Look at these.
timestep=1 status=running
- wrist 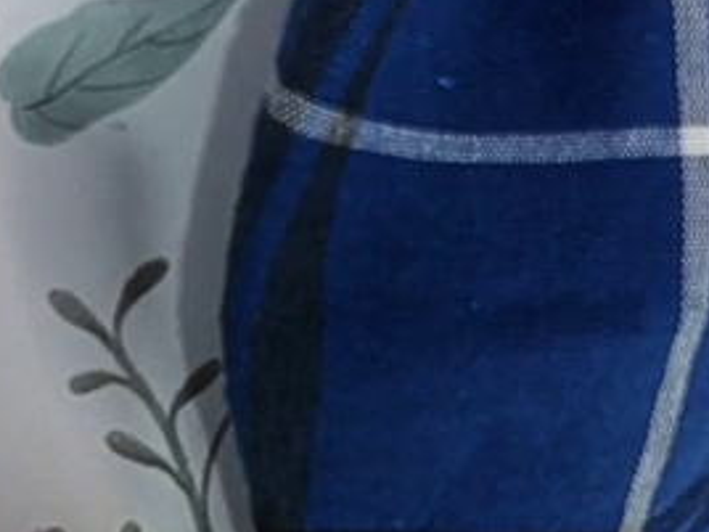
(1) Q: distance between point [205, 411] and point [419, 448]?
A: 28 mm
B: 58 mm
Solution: A
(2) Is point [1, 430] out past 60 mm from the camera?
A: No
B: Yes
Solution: B
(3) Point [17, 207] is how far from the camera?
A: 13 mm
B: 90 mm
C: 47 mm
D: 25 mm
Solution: B
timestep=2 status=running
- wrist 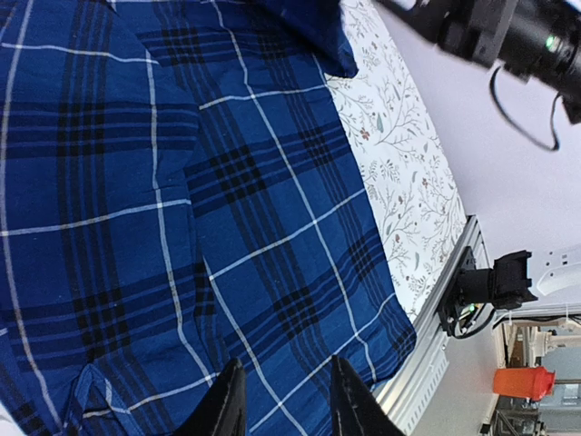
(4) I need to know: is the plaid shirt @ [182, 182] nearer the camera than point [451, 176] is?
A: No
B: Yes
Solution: B
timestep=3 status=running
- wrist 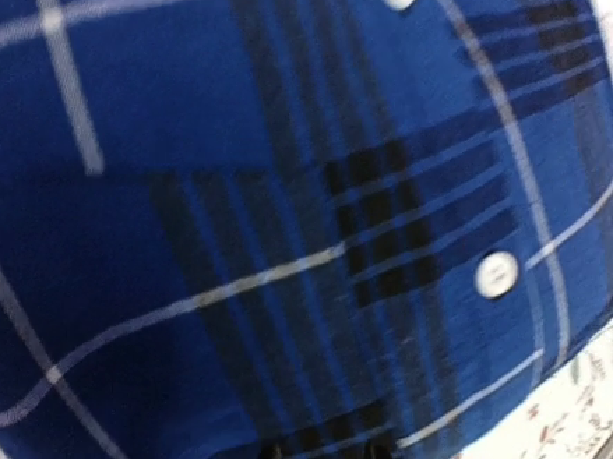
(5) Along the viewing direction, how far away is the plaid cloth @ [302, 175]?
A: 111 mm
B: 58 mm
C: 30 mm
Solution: A
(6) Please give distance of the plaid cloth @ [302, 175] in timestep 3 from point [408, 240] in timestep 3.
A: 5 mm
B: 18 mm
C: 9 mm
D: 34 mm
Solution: D
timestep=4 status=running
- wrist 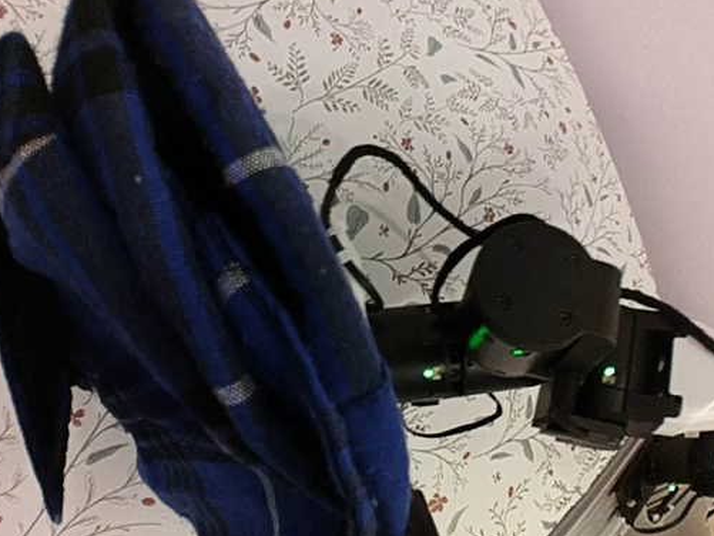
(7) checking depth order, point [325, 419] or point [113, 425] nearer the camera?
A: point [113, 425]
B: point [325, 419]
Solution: B
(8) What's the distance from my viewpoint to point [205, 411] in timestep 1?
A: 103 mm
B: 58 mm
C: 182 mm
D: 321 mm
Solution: A
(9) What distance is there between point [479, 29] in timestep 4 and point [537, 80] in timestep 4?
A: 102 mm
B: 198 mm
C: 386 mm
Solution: A
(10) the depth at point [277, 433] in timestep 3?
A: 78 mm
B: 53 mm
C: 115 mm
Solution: C
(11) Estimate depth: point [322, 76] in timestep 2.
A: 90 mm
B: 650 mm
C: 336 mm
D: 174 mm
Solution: C
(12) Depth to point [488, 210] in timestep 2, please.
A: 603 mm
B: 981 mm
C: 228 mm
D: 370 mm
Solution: A
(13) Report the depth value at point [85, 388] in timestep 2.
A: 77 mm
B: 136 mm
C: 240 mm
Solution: B
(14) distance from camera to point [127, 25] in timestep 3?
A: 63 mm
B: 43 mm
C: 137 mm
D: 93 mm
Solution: D
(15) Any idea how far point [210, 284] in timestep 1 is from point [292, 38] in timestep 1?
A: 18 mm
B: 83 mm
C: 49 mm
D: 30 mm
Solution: D
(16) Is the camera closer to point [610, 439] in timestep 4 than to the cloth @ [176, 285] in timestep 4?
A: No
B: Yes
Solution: A
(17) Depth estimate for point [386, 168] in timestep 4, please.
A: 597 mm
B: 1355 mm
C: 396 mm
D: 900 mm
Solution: C
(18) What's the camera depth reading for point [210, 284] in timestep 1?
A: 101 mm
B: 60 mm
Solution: A
